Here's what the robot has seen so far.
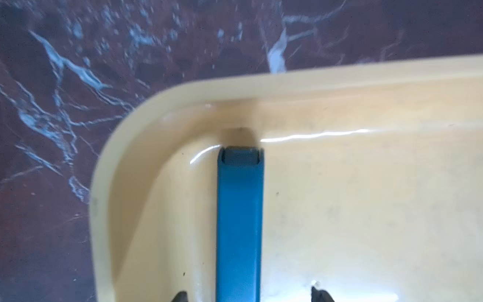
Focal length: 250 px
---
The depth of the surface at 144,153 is 112mm.
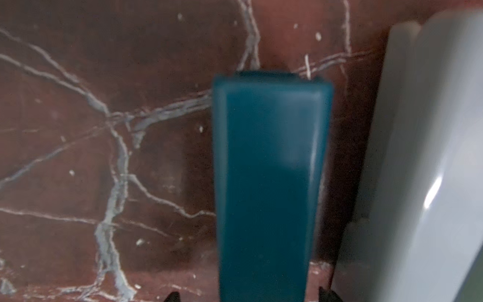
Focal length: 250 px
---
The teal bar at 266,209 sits 65mm from the camera.
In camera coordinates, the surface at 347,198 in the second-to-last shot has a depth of 165mm.
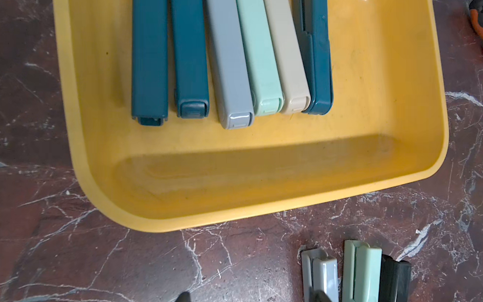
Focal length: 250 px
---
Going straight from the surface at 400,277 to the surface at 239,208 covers 227mm.
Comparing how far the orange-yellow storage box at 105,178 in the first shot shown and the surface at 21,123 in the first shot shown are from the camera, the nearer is the orange-yellow storage box at 105,178 in the first shot shown.
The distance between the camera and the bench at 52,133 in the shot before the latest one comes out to 90mm.
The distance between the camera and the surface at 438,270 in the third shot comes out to 343mm.
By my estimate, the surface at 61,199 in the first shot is 178mm from the camera.
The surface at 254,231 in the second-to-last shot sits 67mm from the camera.
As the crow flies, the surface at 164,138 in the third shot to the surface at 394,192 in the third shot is 301mm.
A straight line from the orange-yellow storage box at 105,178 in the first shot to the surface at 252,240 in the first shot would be 81mm long.
